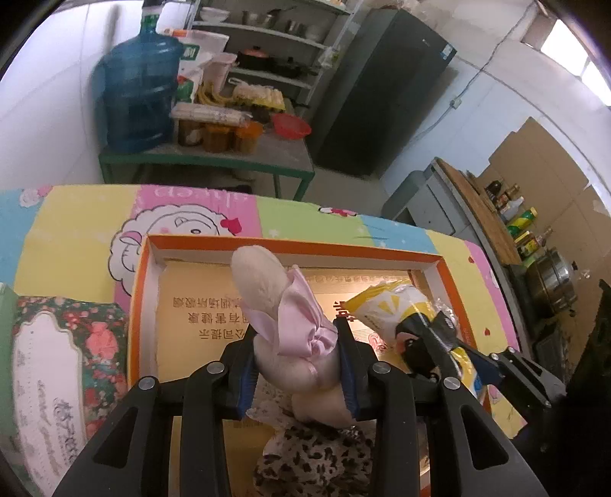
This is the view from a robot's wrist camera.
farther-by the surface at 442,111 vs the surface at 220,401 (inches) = 50
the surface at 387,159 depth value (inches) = 75
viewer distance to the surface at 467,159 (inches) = 48
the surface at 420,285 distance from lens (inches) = 10
